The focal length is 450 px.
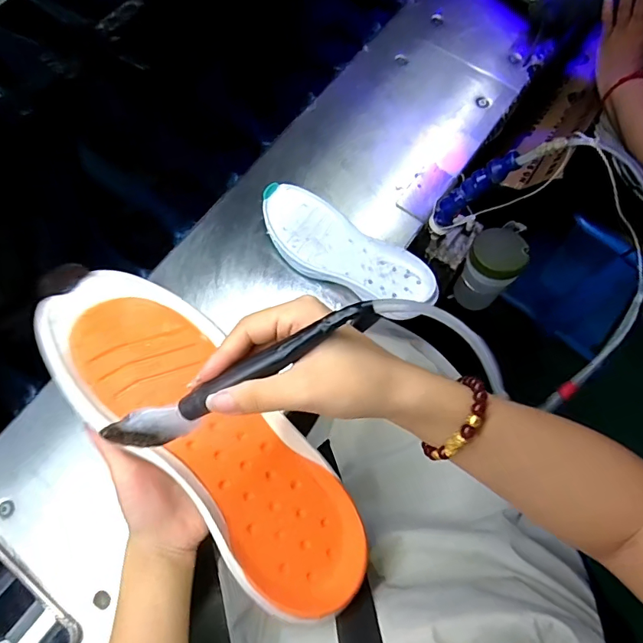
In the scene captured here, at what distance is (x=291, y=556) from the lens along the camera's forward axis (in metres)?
0.336

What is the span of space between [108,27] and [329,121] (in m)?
0.378

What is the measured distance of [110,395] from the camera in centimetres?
33.0

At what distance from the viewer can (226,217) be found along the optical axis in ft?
1.746

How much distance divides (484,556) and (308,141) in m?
0.504

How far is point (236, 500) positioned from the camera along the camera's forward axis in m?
0.334

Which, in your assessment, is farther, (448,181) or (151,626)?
(448,181)

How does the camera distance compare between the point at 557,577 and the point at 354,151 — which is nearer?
the point at 557,577

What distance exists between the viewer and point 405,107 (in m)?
0.613

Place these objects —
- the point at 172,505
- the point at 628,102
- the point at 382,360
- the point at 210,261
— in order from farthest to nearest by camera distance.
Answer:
the point at 628,102, the point at 210,261, the point at 172,505, the point at 382,360

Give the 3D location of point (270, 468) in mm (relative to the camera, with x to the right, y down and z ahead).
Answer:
(-40, 116, 353)

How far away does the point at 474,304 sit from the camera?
65.3 centimetres

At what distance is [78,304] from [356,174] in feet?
1.213

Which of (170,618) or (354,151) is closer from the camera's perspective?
(170,618)

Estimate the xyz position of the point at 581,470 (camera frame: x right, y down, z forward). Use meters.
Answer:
(0.150, 0.086, 0.258)

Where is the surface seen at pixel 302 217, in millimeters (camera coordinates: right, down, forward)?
(-22, -123, 525)

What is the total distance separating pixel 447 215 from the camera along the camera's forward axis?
52.3 centimetres

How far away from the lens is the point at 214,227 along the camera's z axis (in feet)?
1.737

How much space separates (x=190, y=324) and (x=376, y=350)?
186mm

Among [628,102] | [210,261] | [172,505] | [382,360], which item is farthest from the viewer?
[628,102]

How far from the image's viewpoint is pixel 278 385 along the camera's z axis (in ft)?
0.765

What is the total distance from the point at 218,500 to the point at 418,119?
21.09 inches

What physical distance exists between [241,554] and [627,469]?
25.6 centimetres
